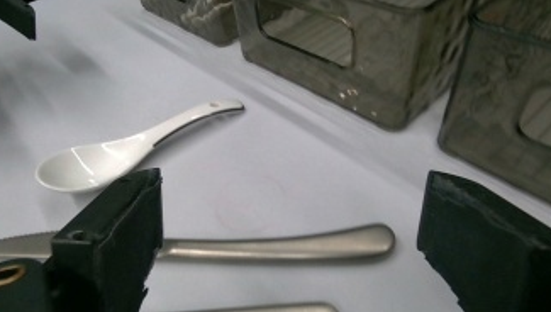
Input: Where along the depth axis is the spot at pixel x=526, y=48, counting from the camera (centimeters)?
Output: 15.2 centimeters.
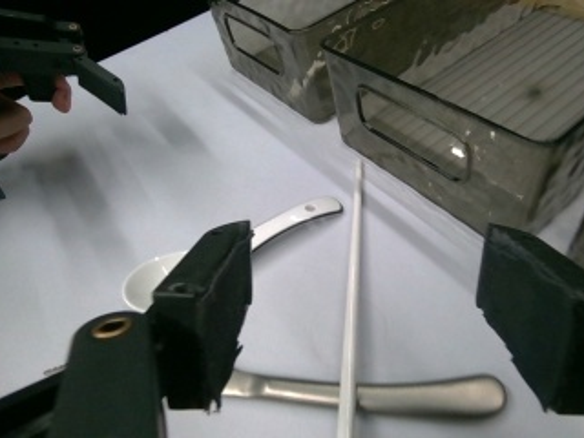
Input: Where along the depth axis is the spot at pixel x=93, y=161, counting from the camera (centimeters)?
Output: 36.2 centimeters.
